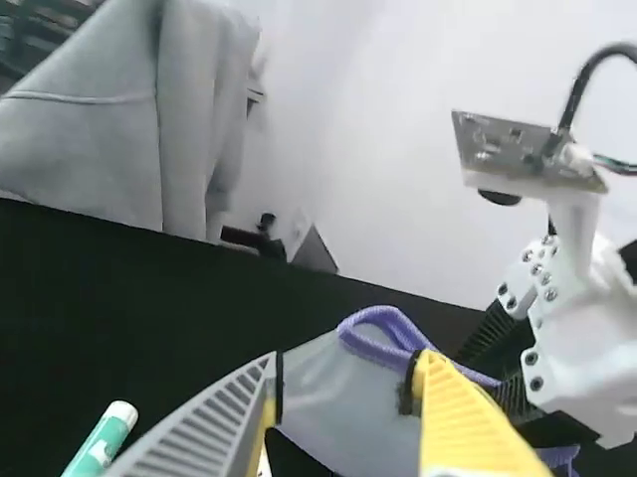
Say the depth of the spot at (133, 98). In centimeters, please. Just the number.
46.9
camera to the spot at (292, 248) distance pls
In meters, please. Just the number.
1.546
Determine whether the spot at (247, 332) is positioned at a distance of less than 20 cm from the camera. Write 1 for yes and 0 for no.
0
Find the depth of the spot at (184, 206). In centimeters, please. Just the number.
55.5
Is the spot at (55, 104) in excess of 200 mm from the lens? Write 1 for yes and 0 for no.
1
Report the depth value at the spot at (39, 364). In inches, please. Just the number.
12.0
